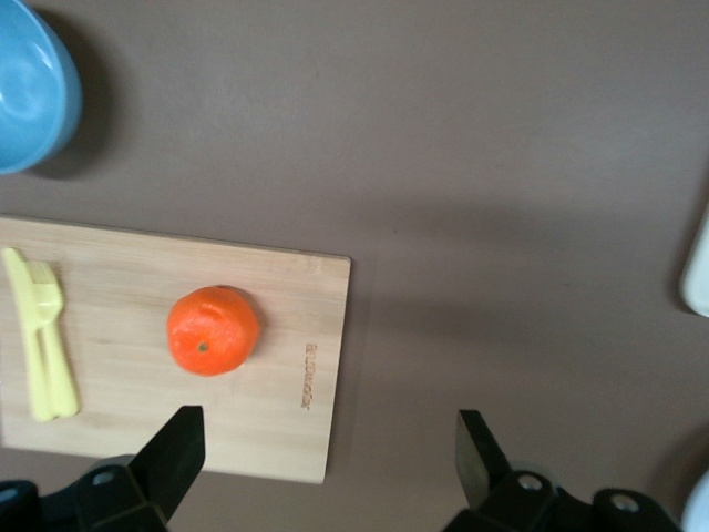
How broad is the orange at 213,324? Round it. Approx. 7 centimetres
